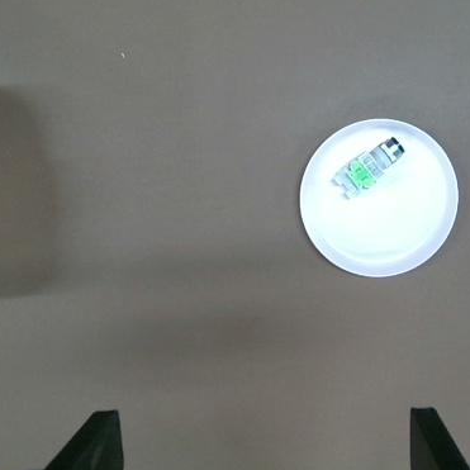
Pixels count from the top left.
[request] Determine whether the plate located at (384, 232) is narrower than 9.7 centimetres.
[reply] No
